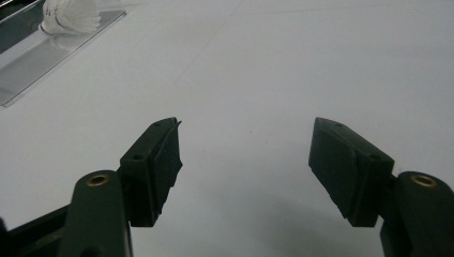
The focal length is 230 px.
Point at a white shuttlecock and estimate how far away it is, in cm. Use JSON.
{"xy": [71, 15], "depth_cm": 38.7}
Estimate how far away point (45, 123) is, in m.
0.249
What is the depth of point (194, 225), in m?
0.130
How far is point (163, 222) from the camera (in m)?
0.137
